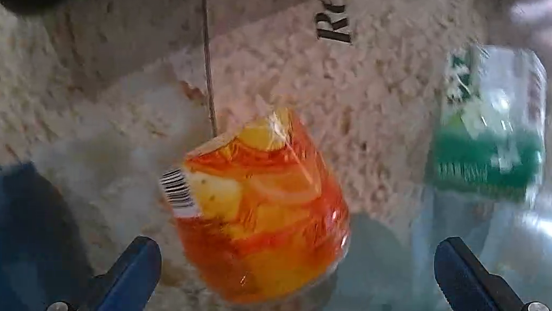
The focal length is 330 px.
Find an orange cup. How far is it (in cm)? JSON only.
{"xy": [262, 208], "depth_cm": 9.9}
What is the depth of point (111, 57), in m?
0.138
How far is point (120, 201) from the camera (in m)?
0.143
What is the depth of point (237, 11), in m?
0.154
